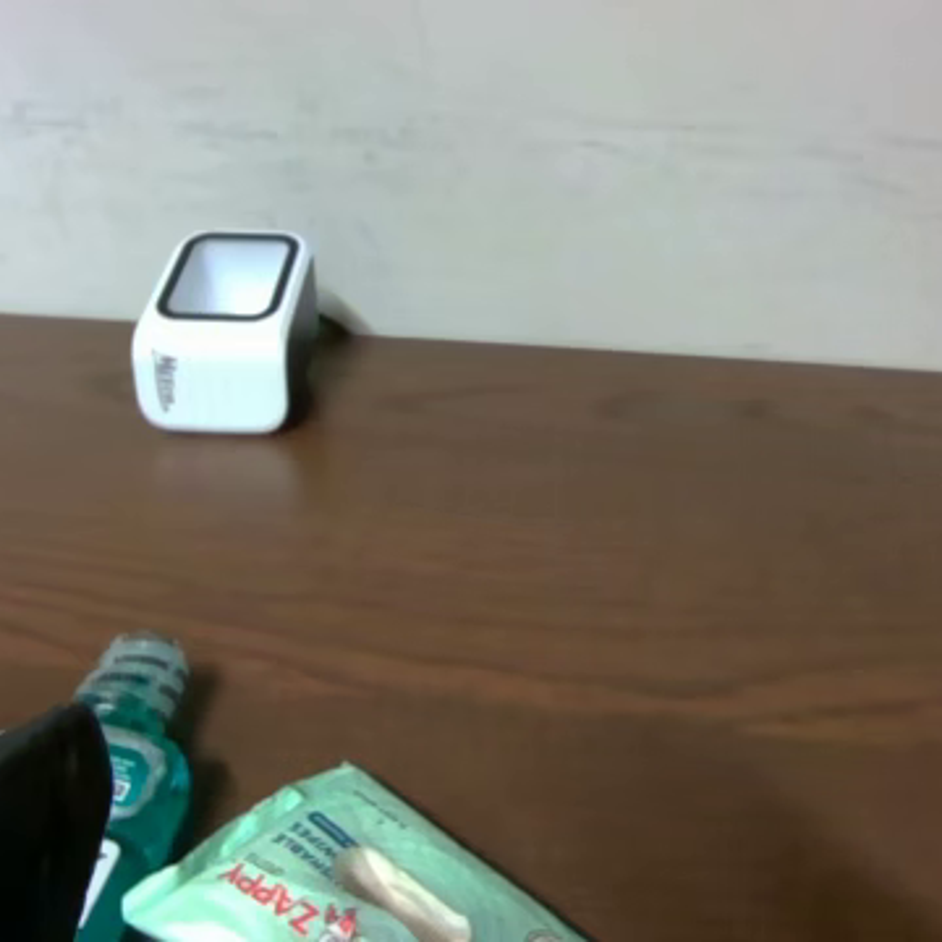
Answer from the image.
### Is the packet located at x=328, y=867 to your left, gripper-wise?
Yes

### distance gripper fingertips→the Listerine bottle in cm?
22.9

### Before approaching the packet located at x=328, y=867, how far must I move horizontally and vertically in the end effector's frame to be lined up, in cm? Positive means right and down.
(-5.2, 12.0)

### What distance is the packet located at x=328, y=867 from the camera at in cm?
22.5

